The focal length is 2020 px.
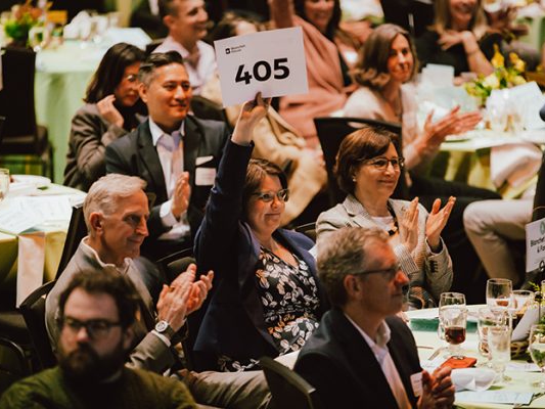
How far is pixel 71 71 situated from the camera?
14392mm

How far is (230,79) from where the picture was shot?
24.3 feet

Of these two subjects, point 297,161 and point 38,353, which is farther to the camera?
point 297,161

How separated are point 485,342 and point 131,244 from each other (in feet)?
4.10

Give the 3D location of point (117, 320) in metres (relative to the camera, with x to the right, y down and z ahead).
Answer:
(-0.36, 0.27, 4.65)

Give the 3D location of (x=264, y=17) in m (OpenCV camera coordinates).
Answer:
(-0.07, -1.64, 17.75)

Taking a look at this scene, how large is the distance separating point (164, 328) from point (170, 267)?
3.77ft

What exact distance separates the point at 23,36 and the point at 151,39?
256 cm

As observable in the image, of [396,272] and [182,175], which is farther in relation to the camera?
[182,175]

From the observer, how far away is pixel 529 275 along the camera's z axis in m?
9.22

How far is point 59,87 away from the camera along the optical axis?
14.5 meters

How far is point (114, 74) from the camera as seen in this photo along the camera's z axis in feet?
36.6

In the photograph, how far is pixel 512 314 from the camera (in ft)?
22.8

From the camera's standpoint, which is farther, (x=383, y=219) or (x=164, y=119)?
(x=164, y=119)

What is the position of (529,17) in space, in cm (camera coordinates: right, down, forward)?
(245, -178, 1925)

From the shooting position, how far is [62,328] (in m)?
4.64

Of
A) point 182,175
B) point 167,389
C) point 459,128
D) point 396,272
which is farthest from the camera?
point 459,128

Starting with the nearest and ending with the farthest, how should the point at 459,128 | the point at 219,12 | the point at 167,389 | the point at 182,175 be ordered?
the point at 167,389 < the point at 182,175 < the point at 459,128 < the point at 219,12

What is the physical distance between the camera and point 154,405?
4823 mm

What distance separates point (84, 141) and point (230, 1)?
29.5 ft

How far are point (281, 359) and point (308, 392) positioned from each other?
1.34m

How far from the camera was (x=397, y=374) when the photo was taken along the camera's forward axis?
19.1 feet

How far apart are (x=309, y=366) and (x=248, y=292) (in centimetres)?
167
